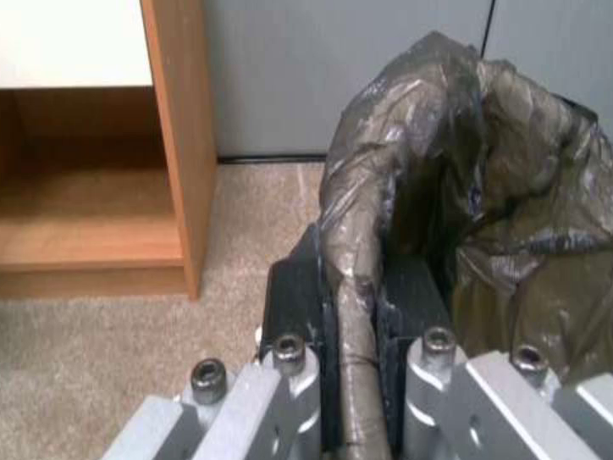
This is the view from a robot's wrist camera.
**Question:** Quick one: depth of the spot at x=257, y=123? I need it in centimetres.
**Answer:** 89.5

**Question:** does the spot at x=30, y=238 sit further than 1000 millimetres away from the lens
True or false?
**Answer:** false

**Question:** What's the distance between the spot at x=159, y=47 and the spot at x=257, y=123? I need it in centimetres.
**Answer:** 43.6

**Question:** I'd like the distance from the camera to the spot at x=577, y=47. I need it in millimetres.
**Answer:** 831

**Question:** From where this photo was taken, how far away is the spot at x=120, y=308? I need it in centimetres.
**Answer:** 65.3

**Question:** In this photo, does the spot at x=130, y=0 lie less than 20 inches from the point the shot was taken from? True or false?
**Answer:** true

